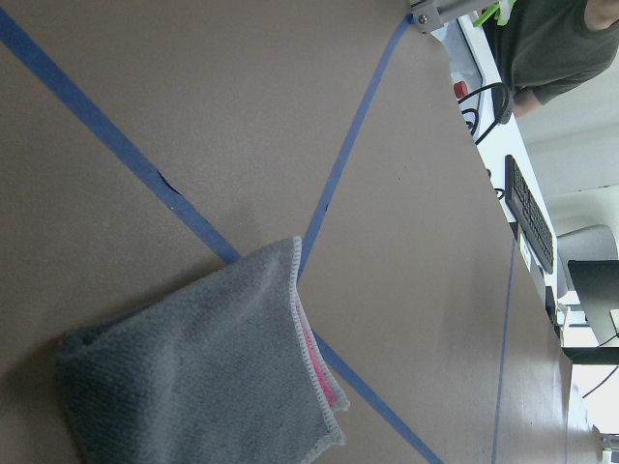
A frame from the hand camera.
depth reading for the spot at pixel x=436, y=139 ... 19 inches.
further back: the spot at pixel x=403, y=175 or the spot at pixel x=320, y=188 ... The spot at pixel x=403, y=175.
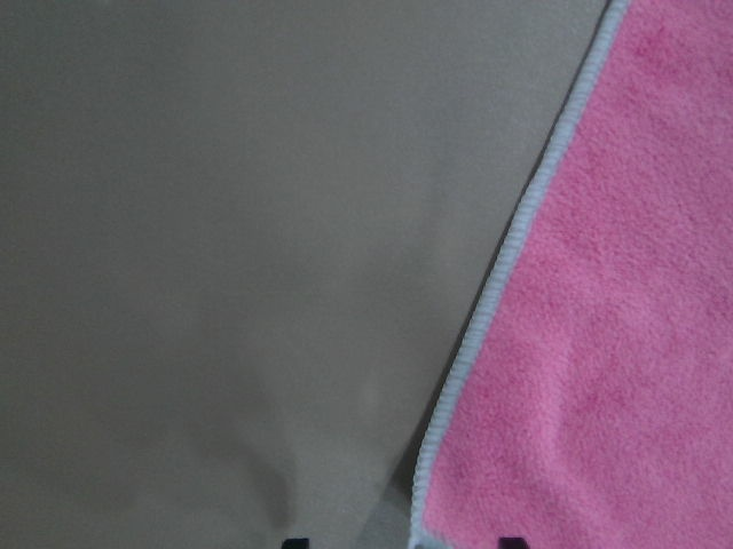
depth reading for the spot at pixel x=693, y=308 ... 7 inches.
further back: the spot at pixel x=560, y=180 or the spot at pixel x=41, y=128 ... The spot at pixel x=560, y=180.
